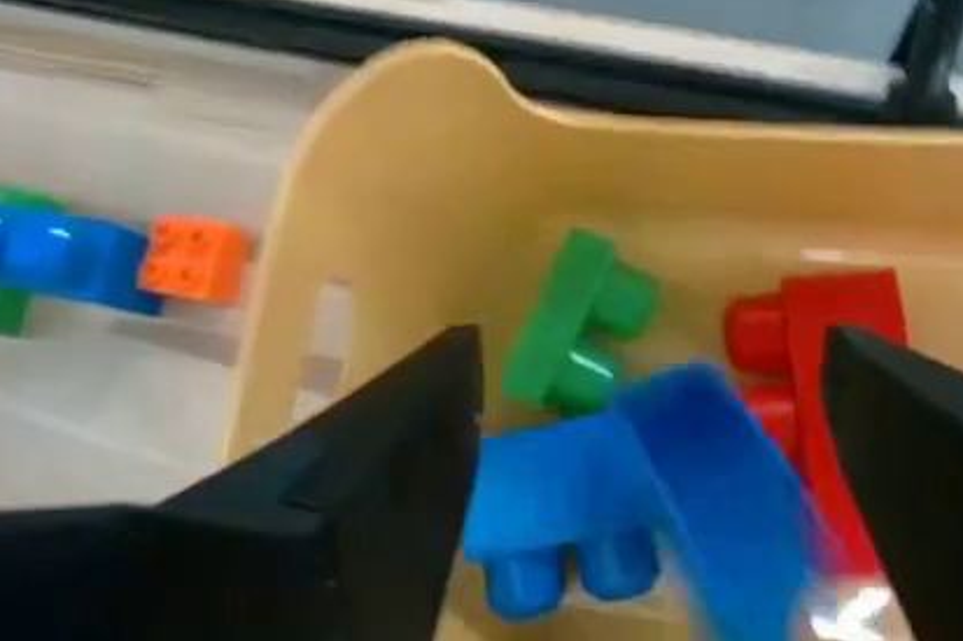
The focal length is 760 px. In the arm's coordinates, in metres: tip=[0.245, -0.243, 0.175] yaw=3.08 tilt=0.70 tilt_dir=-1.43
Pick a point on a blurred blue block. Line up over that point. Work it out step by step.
Blurred blue block: at (705, 492)
Spot straight below the gripper: (696, 416)
Gap right in the picture ≈ 0.001 m
Gap up in the picture ≈ -0.021 m
Picture right, in the arm's axes = (cos(yaw), sin(yaw)) = (cos(3.08), sin(3.08)) = (-0.998, 0.062)
Picture up, in the arm's axes = (-sin(yaw), cos(yaw)) = (-0.062, -0.998)
Move = gap right × picture right + gap up × picture up = 0.001 × (-0.998, 0.062) + (-0.021) × (-0.062, -0.998) = (0.000, 0.021) m
Goal = tip + move = (0.245, -0.243) + (0.000, 0.021) = (0.245, -0.222) m
Distance to move = √(0.000² + 0.021²) = 0.021 m
Already lined up (within 0.02 m)? 0.021 ≥ 0.02, so no
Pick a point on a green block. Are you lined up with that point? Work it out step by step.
Green block: at (581, 322)
Spot straight below the gripper: (696, 416)
Gap right in the picture ≈ -0.041 m
Gap up in the picture ≈ 0.037 m
Picture right, in the arm's axes = (cos(yaw), sin(yaw)) = (cos(3.08), sin(3.08)) = (-0.998, 0.062)
Picture up, in the arm's axes = (-sin(yaw), cos(yaw)) = (-0.062, -0.998)
Move = gap right × picture right + gap up × picture up = -0.041 × (-0.998, 0.062) + 0.037 × (-0.062, -0.998) = (0.039, -0.039) m
Goal = tip + move = (0.245, -0.243) + (0.039, -0.039) = (0.284, -0.282) m
Distance to move = √(0.039² + (-0.039)²) = 0.055 m
Lined up (within 0.02 m)? 0.055 ≥ 0.02, so no
